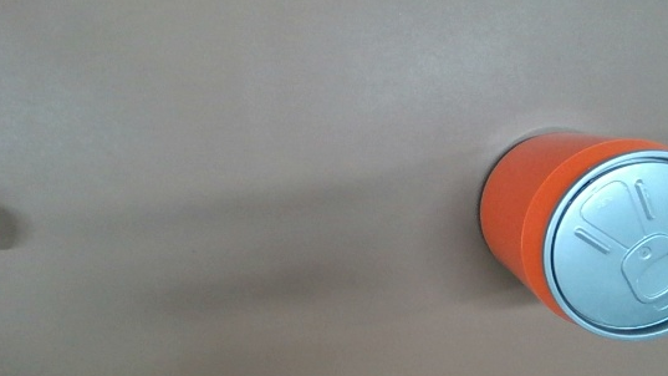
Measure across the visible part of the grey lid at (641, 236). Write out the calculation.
Actual span: about 16.0 cm
Edges: (641, 152), (641, 336)
Apparent span = 336 - 152 = 184 px
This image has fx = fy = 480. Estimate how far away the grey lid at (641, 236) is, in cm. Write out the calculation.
Depth = focal length * actual span / apparent span = 480 * 16.0 / 184 = 41.7 cm
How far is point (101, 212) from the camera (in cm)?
60.6
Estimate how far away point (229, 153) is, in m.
0.59
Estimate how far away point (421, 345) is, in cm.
64.7
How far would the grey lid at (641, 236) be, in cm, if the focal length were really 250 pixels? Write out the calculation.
Depth = focal length * actual span / apparent span = 250 * 16.0 / 184 = 21.7 cm
